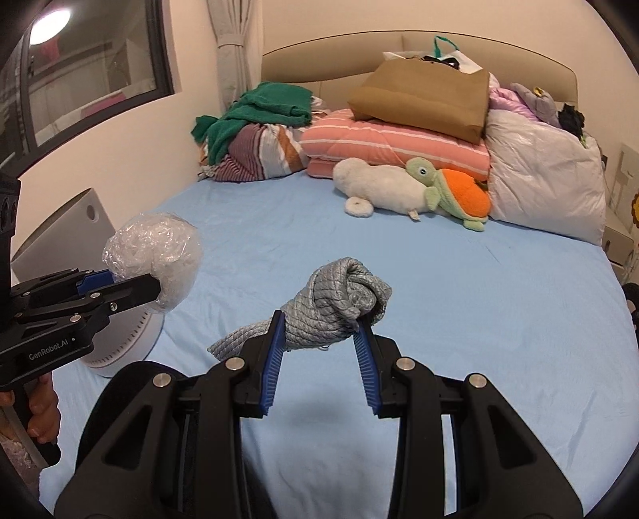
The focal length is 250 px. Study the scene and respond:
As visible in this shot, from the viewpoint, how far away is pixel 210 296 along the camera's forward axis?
0.445 metres

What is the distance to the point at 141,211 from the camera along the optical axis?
87.6 cm

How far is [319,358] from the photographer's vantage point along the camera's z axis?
0.328 meters

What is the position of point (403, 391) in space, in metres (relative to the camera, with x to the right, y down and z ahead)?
(0.027, 0.043, 0.067)

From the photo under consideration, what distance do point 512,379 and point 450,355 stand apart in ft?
0.378

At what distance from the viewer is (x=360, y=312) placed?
0.104m

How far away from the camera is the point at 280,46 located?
102.0 centimetres

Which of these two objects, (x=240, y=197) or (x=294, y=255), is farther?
(x=240, y=197)

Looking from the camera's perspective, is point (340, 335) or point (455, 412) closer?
point (455, 412)

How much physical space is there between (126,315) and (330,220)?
0.498 m

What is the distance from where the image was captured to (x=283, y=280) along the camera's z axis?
46.1 cm

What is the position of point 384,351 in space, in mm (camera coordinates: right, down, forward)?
(25, 35, 86)

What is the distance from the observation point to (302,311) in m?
0.113

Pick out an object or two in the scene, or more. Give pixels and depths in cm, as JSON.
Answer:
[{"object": "wadded grey quilted cloth", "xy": [335, 311], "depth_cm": 10.9}]

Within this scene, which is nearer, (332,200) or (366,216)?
(366,216)

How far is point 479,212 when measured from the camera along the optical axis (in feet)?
1.672

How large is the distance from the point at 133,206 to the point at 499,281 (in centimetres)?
127.6

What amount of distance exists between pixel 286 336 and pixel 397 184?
54.7 cm
